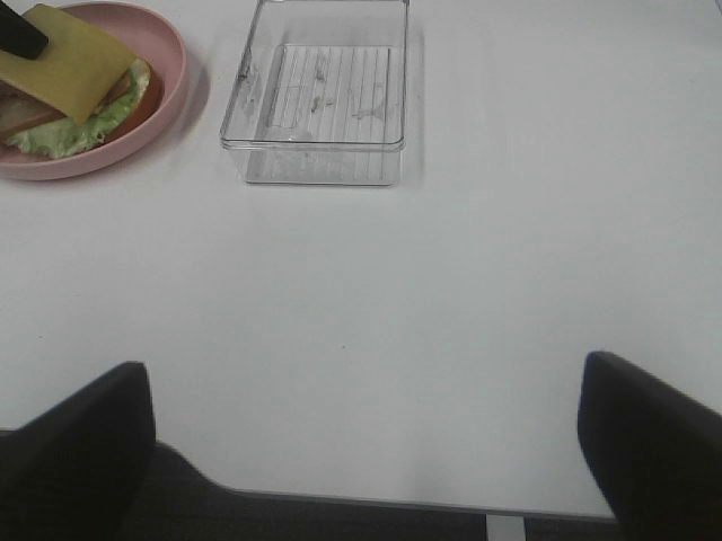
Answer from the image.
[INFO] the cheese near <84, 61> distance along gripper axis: 372 millimeters
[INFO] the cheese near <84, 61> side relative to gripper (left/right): left
